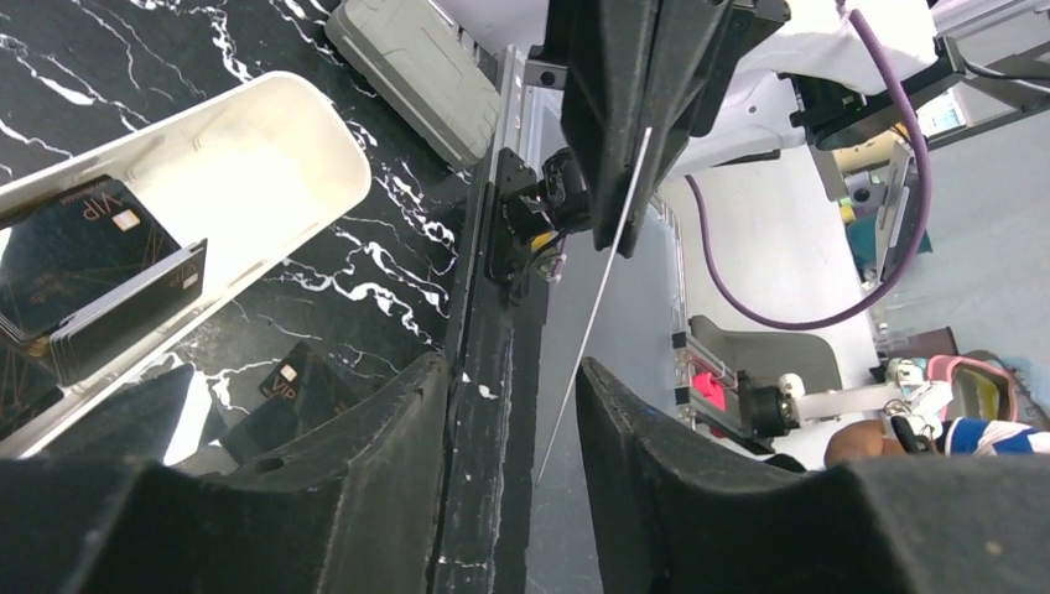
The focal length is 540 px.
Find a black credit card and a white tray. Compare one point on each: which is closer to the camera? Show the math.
Black credit card: at (86, 240), depth ≈ 27.9 cm
White tray: at (245, 172), depth ≈ 41.4 cm
Depths: 27.9 < 41.4
Closer to the camera: black credit card
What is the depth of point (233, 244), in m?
0.39
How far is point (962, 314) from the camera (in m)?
2.07
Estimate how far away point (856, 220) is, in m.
2.41
